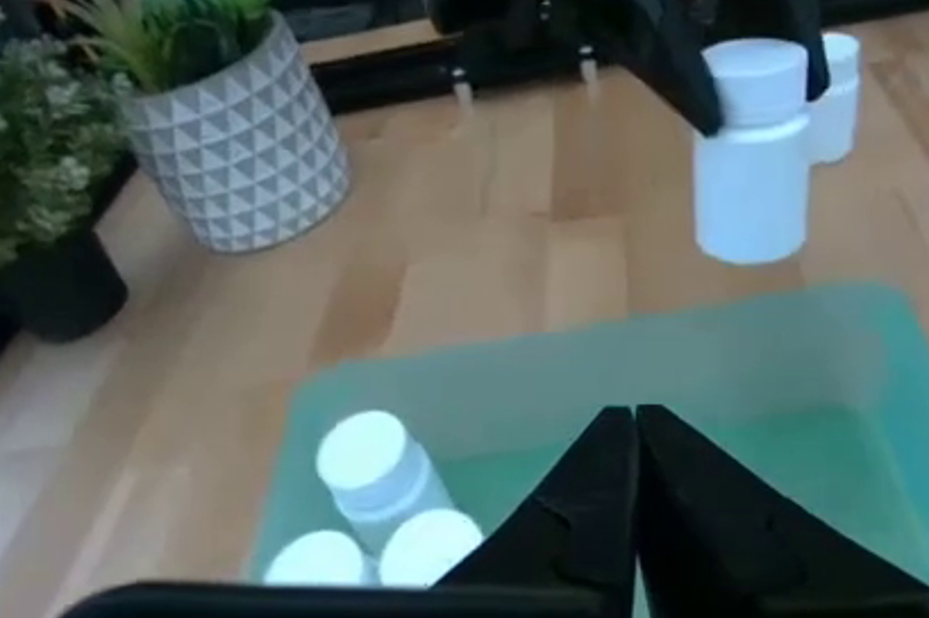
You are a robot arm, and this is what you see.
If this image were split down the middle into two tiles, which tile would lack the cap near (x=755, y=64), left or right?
left
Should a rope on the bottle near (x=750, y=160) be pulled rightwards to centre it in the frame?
no
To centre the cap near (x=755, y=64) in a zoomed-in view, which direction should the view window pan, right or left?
right
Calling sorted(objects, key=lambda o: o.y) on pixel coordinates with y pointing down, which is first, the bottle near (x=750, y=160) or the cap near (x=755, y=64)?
the cap
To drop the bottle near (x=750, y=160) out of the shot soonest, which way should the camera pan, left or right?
left
